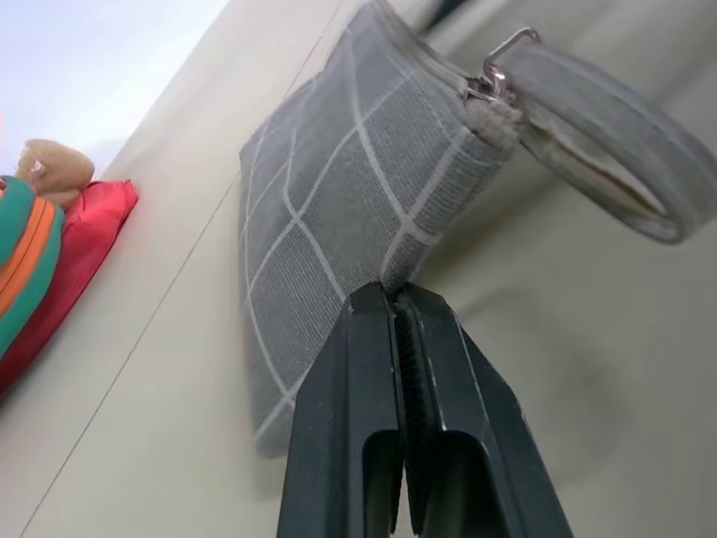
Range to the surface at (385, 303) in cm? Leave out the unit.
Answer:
7.8
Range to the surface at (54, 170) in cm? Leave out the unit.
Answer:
41.8
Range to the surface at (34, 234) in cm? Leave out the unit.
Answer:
31.4
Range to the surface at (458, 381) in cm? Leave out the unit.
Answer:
6.4
